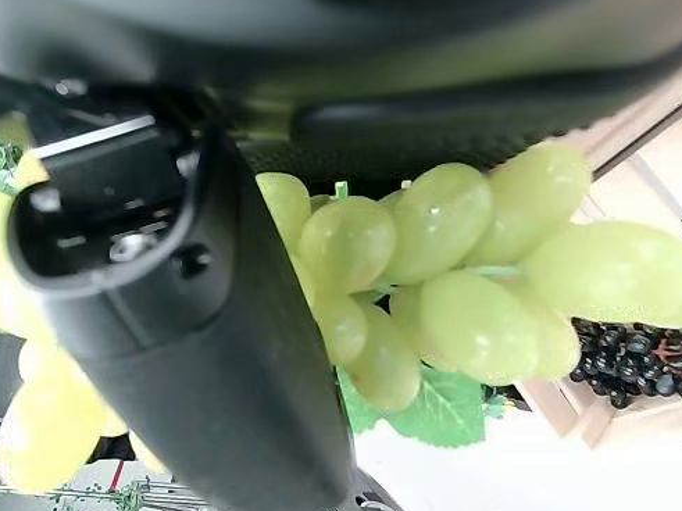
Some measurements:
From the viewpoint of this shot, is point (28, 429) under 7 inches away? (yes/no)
Yes
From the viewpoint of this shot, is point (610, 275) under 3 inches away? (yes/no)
No
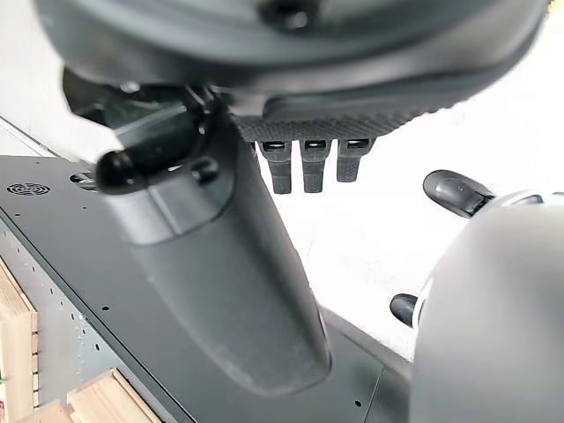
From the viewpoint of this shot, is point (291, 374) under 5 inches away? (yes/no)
Yes
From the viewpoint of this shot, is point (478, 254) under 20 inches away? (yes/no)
Yes
